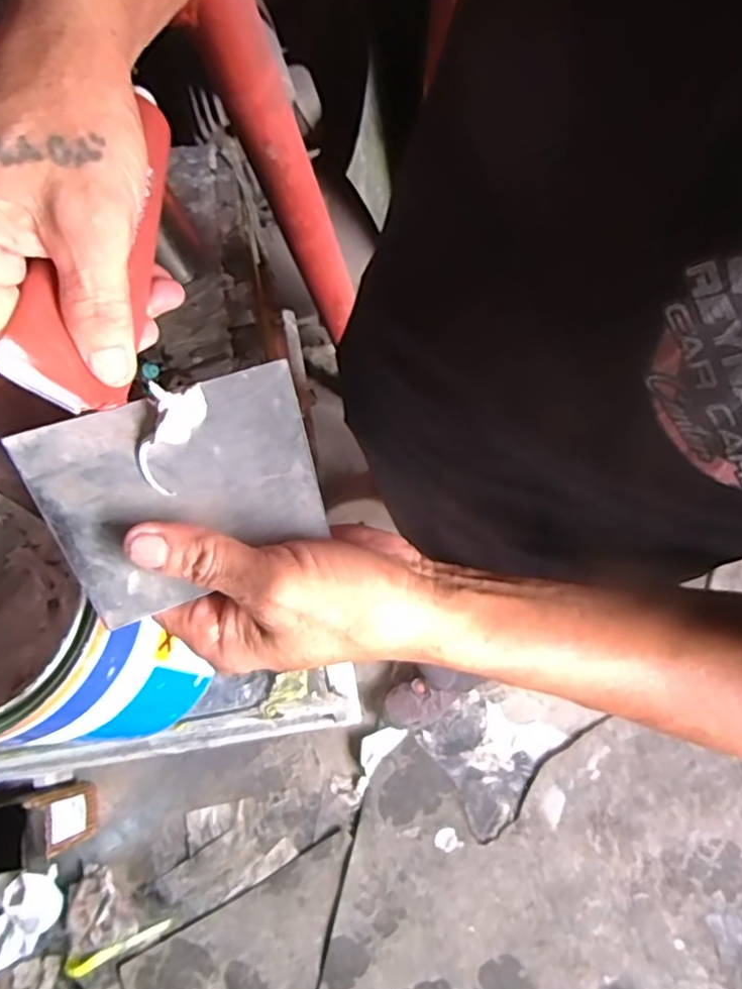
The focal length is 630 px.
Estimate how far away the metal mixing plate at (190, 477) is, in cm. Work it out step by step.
Edges: (45, 522), (310, 448)
Actual size ≈ 12.0 cm
Apparent size = √((310 − 45)² + (522 − 448)²) = 275 px
Distance from the camera = focal length × actual size ÷ apparent size = 630 × 12.0 ÷ 275 = 27.5 cm
